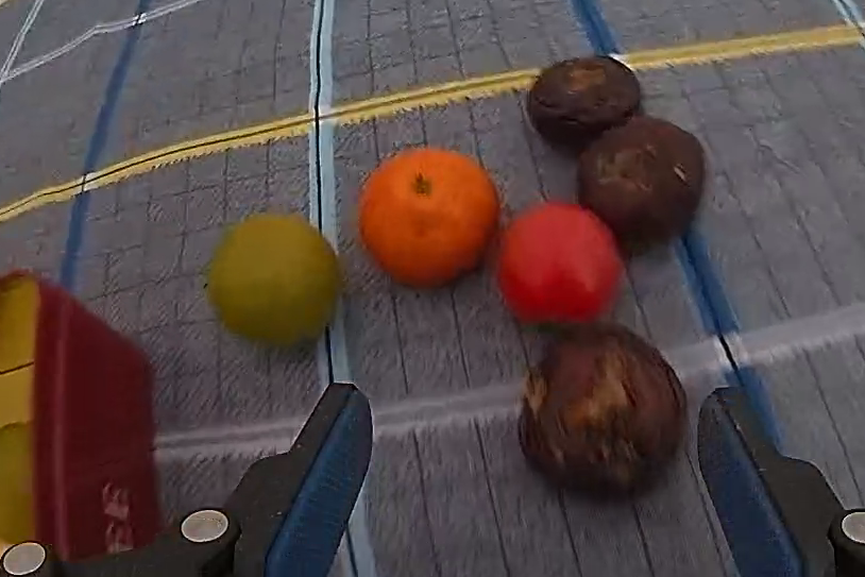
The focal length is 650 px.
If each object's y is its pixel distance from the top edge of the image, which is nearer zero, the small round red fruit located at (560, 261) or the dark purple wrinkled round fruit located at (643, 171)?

the dark purple wrinkled round fruit

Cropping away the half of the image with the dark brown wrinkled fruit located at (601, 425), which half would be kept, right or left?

left

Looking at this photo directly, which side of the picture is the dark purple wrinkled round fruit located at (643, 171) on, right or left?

right

